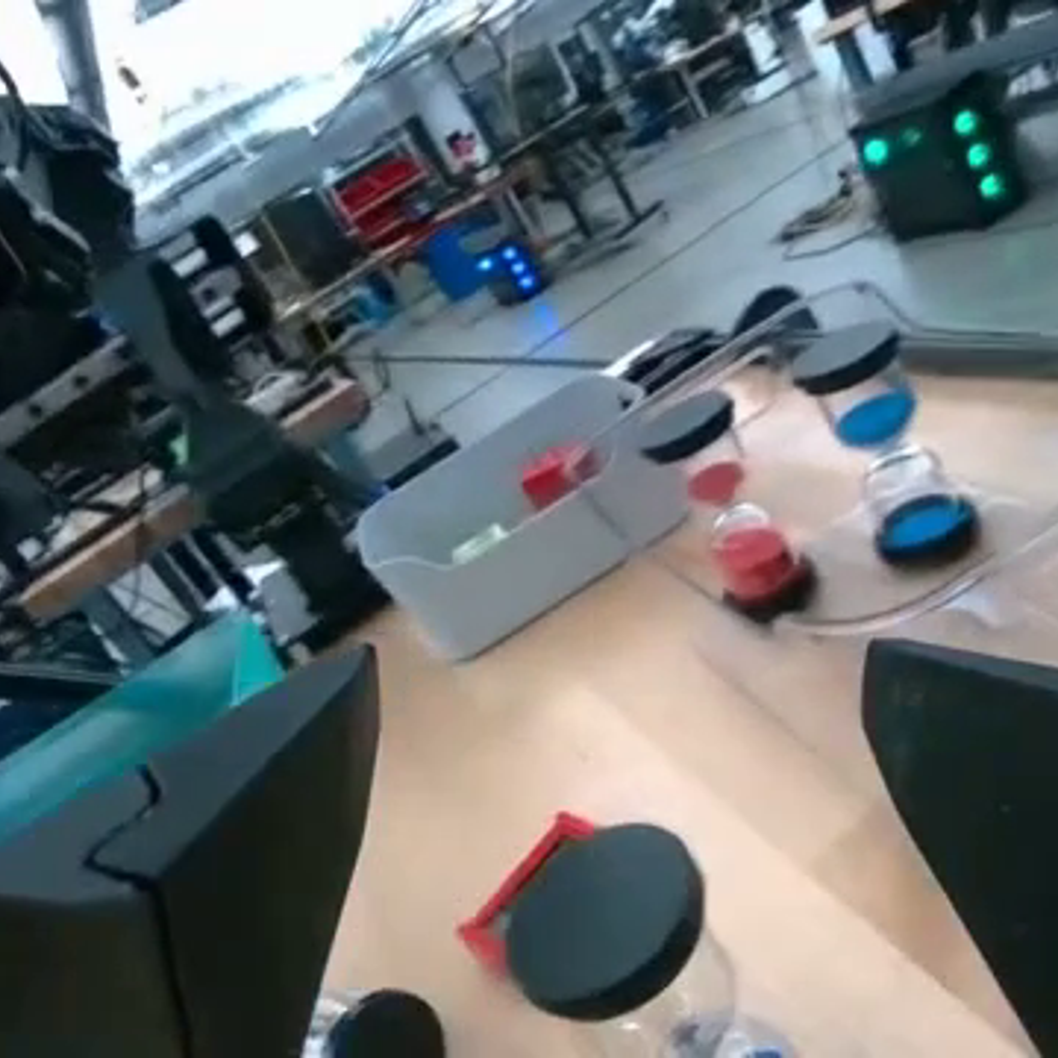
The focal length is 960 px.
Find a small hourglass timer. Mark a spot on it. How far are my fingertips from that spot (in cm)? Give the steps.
Where the fingertips would meet: at (636, 688), depth ≈ 10.9 cm
Small hourglass timer: at (850, 371), depth ≈ 38.1 cm
Forward = object depth - fingertip depth = 38.1 - 10.9 = 27.2 cm
Right of the fingertips ≈ 11.2 cm
Down from the fingertips ≈ -8.0 cm
Distance = sqrt(forward^2 + right^2 + down^2) = sqrt(27.2^2 + 11.2^2 + (-8.0)^2) = 30.5 cm
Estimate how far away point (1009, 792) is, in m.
0.080
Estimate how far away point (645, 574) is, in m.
0.555
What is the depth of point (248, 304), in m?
0.403
